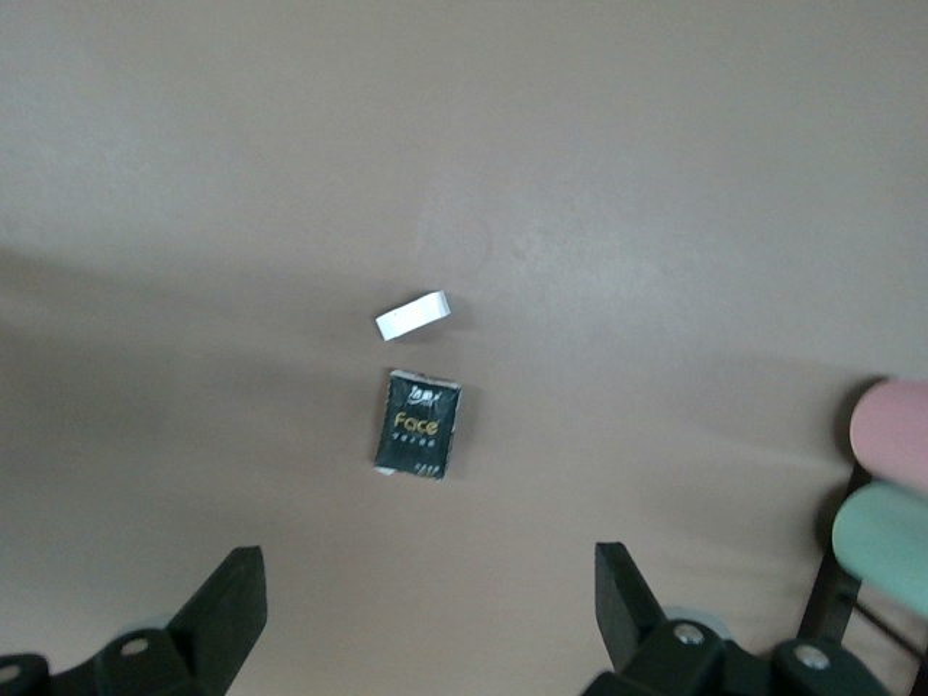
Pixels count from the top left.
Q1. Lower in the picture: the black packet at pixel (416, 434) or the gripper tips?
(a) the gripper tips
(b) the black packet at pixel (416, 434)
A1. (a)

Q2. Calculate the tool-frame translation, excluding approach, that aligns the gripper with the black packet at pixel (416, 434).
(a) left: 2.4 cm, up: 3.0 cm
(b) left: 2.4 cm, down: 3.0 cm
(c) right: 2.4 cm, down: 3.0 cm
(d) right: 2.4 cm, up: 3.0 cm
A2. (b)

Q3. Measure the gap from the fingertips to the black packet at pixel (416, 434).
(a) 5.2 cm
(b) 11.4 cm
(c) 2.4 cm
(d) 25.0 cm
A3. (d)

